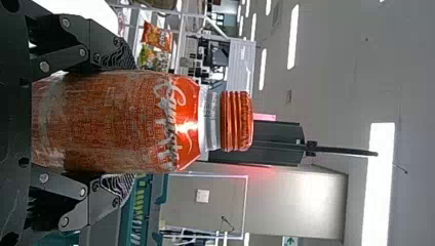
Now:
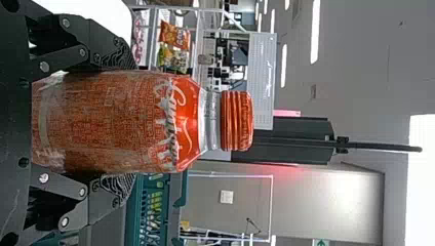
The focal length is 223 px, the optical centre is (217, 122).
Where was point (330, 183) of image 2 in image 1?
[300, 184]
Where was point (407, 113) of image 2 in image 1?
[369, 121]
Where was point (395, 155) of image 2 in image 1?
[357, 158]
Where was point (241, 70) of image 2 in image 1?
[221, 70]
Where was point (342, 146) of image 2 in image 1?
[311, 149]
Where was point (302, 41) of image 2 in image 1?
[280, 47]
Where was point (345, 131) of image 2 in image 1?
[313, 136]
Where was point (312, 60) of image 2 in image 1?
[289, 66]
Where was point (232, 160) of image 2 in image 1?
[209, 160]
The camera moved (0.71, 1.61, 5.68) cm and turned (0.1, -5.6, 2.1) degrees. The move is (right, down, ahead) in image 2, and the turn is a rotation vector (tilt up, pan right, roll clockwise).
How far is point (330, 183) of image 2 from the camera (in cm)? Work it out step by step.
Match in image 1: (300, 184)
Lens distortion: small
Corrected for the turn = (300, 184) rotated by (-0.1, 5.6, -2.1) degrees = (328, 183)
Parallax in x = 328 − 330 = -2 px, too small to triangulate
Estimated depth ≈ 221.5 cm
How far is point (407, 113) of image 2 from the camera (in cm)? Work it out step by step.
Match in image 1: (369, 121)
Lens distortion: small
Corrected for the turn = (369, 121) rotated by (-0.1, 5.6, -2.1) degrees = (403, 115)
Parallax in x = 403 − 407 = -4 px, too small to triangulate
Estimated depth ≈ 198.6 cm
